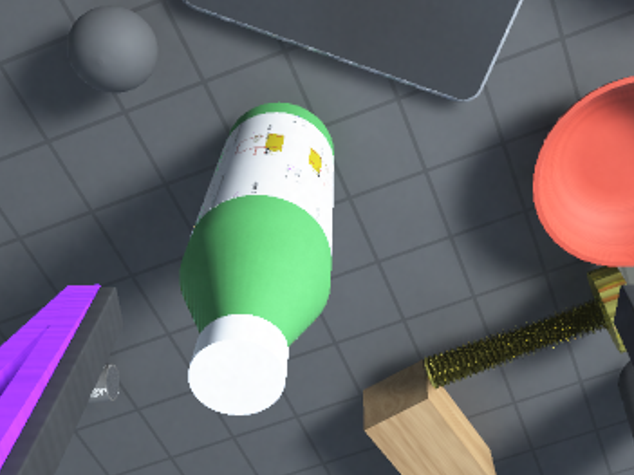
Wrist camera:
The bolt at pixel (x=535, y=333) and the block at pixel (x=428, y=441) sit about 9.3 cm from each other.
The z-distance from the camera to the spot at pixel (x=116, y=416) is 48.4 cm.
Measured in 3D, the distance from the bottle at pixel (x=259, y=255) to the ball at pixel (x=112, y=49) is 13.1 cm.
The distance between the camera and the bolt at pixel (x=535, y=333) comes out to 41.1 cm.
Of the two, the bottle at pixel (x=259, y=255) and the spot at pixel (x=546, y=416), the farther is the spot at pixel (x=546, y=416).
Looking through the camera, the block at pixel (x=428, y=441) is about 44.3 cm away.
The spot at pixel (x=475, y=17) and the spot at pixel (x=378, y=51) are 5.0 cm apart.
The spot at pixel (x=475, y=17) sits 34.3 cm from the camera.
